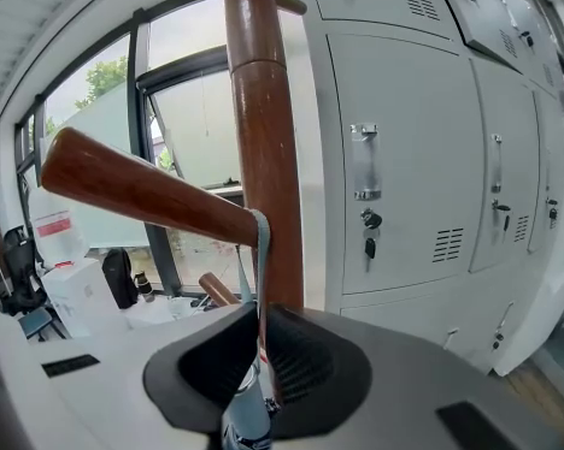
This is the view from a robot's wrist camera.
Estimate depth: pixel (209, 211).
(A) 51 mm
(B) 80 mm
(B) 80 mm
Pixel (282, 284): less than 70 mm from camera?
(A) Yes
(B) No
(B) No
Which has more distance from the camera: pixel (377, 140) or pixel (371, 278)?
(A) pixel (377, 140)
(B) pixel (371, 278)
(B) pixel (371, 278)
